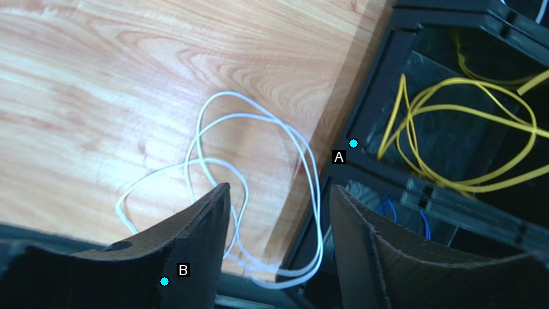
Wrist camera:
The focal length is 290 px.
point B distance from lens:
6.6 centimeters
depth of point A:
22.3 centimeters
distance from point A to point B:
18.2 centimeters
